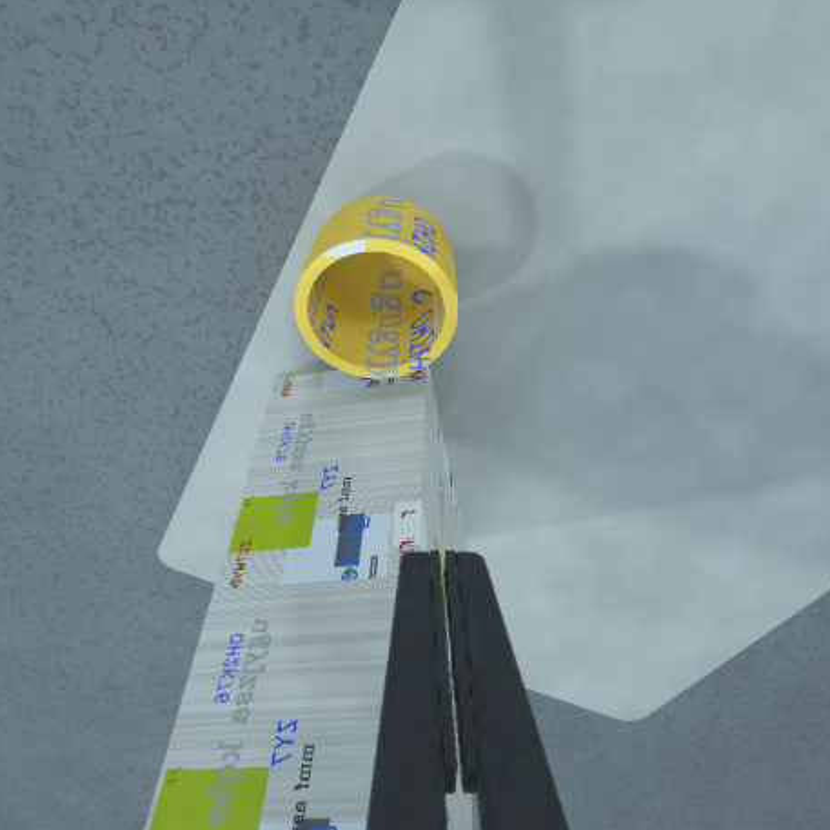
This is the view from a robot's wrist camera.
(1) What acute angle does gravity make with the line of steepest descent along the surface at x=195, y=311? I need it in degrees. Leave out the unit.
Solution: 90
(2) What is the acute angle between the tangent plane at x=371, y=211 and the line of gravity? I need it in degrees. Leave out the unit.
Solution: 3
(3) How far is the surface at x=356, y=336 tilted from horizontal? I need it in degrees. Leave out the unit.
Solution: 88
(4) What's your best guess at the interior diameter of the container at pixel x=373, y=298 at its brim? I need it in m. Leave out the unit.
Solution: 0.041
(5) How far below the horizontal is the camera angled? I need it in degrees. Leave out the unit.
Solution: 50
